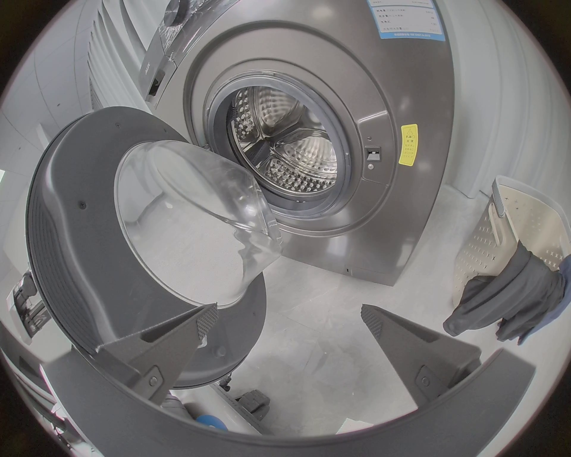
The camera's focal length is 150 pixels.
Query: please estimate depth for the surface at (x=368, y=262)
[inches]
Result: 15.0 in.
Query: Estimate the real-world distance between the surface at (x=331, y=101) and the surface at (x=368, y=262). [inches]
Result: 14.8 in.
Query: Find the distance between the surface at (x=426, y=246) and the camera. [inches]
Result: 18.6 in.
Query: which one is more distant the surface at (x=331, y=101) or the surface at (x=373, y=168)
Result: The surface at (x=373, y=168).
